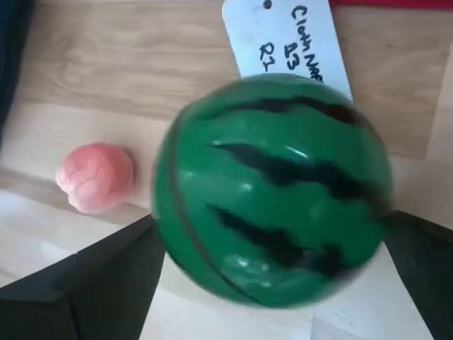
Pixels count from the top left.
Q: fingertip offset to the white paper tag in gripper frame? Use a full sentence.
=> In the end effector's own frame, reaching the white paper tag takes a move of 0.00 m to the right, 0.06 m up and 0.01 m forward.
